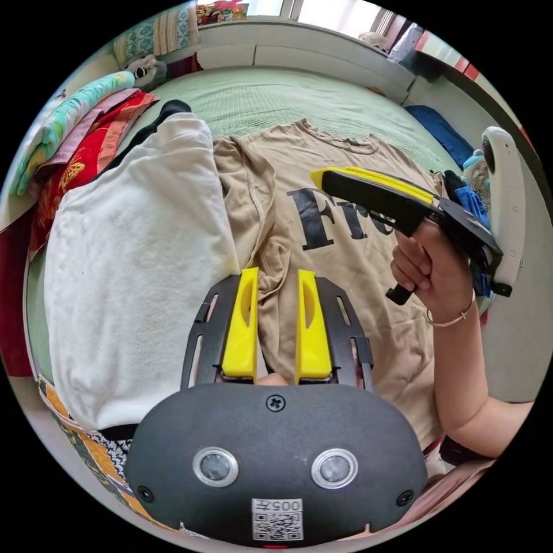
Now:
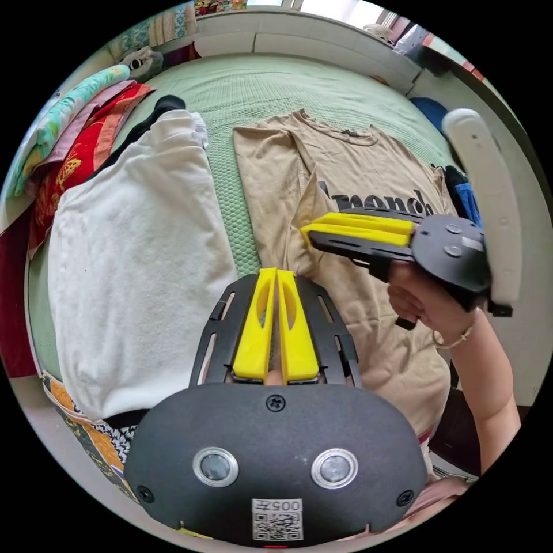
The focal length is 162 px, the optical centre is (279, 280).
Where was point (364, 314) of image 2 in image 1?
[375, 322]
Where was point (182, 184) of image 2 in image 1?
[187, 185]
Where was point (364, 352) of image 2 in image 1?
[377, 360]
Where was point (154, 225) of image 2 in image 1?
[156, 227]
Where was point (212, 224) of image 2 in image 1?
[219, 227]
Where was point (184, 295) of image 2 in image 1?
[185, 302]
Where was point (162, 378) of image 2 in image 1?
[161, 392]
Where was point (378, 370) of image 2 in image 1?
[393, 379]
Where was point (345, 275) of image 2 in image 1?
[353, 281]
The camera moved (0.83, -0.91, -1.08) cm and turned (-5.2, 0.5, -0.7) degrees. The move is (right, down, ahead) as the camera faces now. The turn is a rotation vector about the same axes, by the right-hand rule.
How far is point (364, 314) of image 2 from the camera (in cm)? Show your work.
In image 1: (375, 322)
Lens distortion: too large to triangulate
Depth ≈ 25.0 cm
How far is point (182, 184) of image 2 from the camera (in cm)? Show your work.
In image 1: (187, 185)
Lens distortion: too large to triangulate
Depth ≈ 13.1 cm
